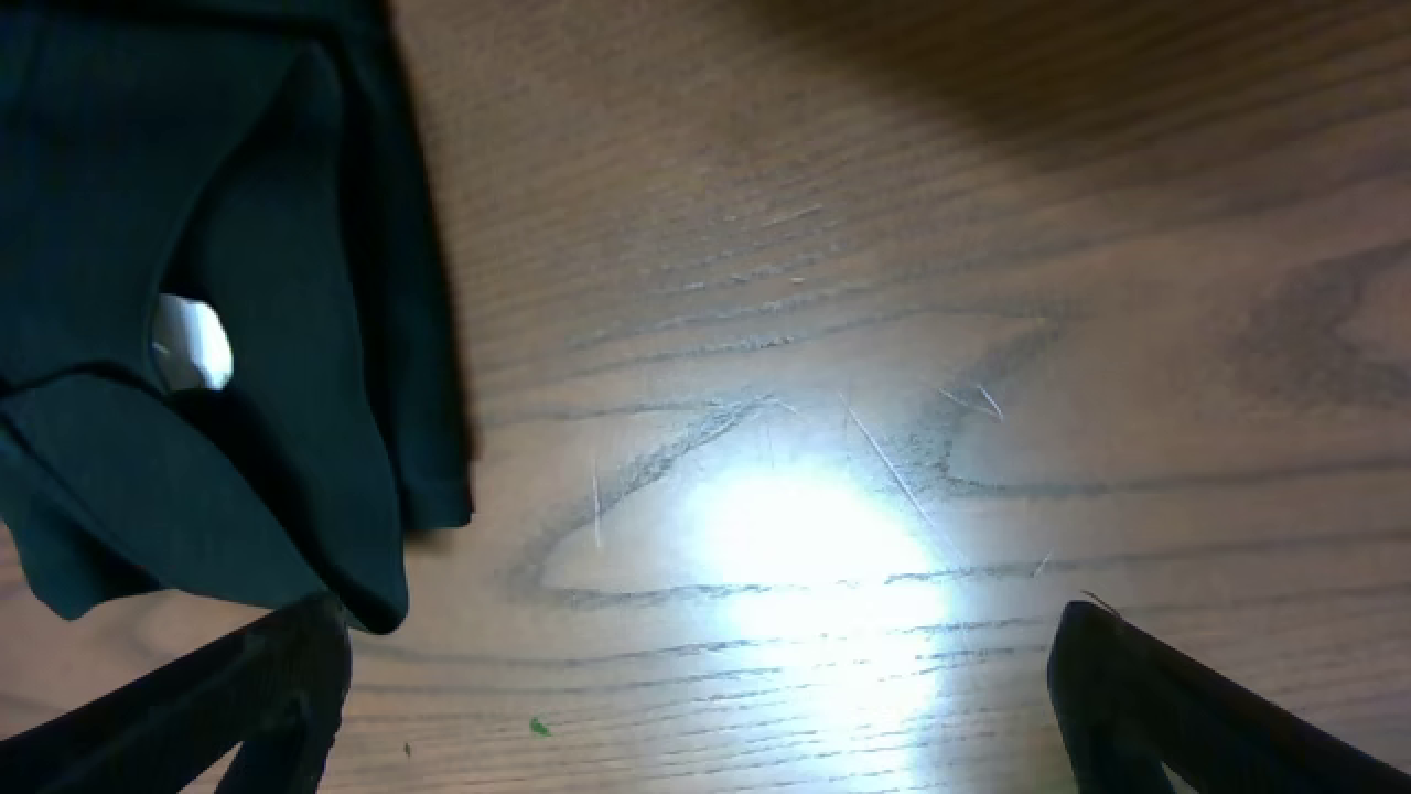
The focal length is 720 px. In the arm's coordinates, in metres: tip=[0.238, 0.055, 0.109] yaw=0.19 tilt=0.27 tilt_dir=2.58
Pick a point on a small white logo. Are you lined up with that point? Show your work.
Small white logo: at (192, 342)
Spot straight below the gripper: (784, 413)
Offset right in the image ~ -0.161 m
Offset up in the image ~ 0.022 m
Image right, in the arm's axes = (cos(yaw), sin(yaw)) = (cos(0.19), sin(0.19)) = (0.982, 0.189)
Image up, in the arm's axes = (-sin(yaw), cos(yaw)) = (-0.189, 0.982)
Move = offset right * image right + offset up * image up = -0.161 * (0.982, 0.189) + 0.022 * (-0.189, 0.982) = (-0.162, -0.009) m
Goal = tip + move = (0.238, 0.055) + (-0.162, -0.009) = (0.076, 0.046) m
Distance to move = sqrt((-0.162)**2 + (-0.009)**2) = 0.162 m
Lined up (within 0.02 m)? 0.162 >= 0.02, so no
